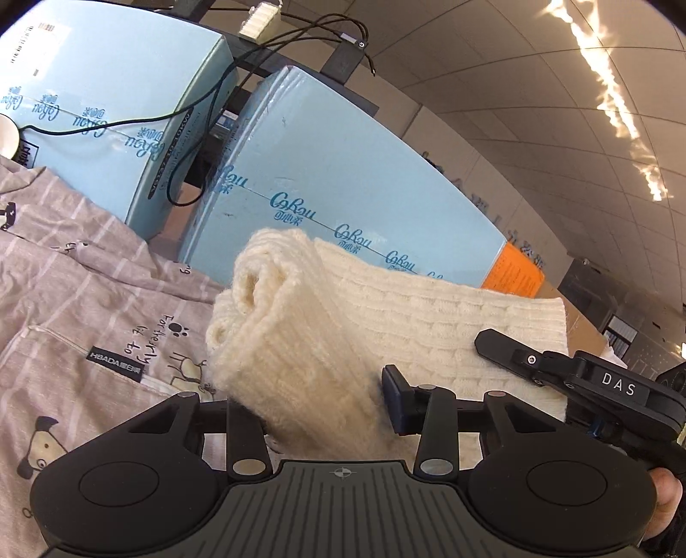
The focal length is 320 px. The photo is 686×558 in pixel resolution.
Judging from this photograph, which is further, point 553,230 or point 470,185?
point 553,230

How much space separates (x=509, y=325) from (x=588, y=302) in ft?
20.053

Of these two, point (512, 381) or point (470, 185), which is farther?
point (470, 185)

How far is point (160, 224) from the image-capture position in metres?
0.405

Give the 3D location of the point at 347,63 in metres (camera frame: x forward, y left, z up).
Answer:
(0.336, -0.004, 0.302)

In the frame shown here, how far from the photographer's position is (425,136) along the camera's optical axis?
382.9 centimetres

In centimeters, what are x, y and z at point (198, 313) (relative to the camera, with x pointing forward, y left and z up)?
(28.4, 14.0, -1.7)

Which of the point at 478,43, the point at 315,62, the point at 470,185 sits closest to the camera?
the point at 478,43

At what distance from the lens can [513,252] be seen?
1.961ft

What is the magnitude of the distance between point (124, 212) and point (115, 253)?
0.050 m

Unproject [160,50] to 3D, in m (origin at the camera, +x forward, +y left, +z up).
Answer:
(0.214, 0.190, 0.253)

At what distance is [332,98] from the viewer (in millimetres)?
294

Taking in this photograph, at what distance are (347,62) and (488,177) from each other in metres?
4.625

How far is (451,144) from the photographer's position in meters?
3.928

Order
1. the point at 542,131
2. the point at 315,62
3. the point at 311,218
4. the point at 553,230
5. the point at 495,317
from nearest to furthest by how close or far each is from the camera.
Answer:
the point at 495,317, the point at 311,218, the point at 542,131, the point at 315,62, the point at 553,230

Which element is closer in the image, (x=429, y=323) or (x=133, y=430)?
(x=133, y=430)

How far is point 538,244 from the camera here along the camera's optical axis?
15.452ft

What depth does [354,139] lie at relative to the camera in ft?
1.074

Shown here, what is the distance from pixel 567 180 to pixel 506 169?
1.182 metres

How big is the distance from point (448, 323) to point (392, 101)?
4.302 m

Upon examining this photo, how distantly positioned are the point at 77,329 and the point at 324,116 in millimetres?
306

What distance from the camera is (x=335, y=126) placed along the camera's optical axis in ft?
1.022

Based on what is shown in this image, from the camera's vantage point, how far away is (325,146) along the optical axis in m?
0.319
